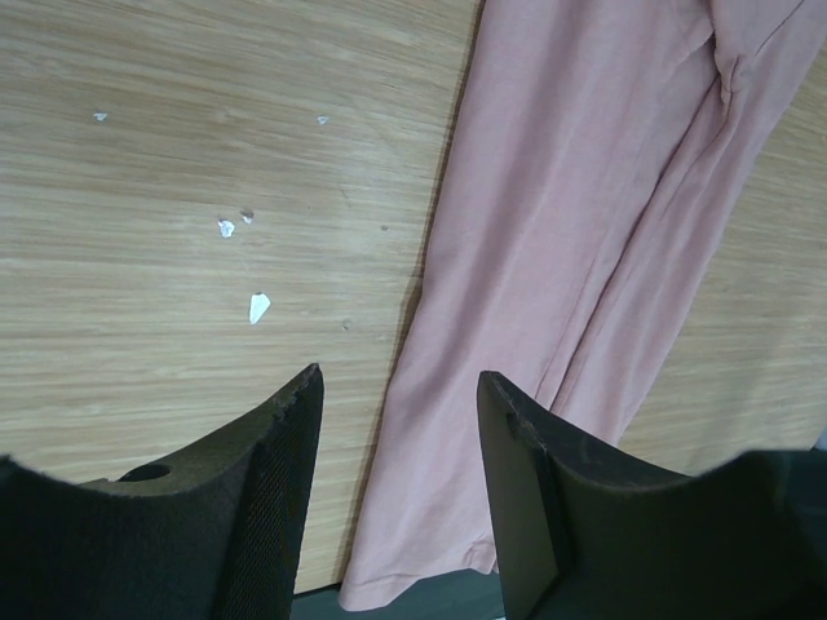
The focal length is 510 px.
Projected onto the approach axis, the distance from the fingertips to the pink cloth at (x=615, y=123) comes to 17.2 centimetres.
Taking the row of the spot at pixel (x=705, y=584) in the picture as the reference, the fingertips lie above it.
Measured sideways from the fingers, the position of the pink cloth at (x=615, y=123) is 11.4 centimetres right.
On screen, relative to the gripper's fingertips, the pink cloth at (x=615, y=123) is higher.
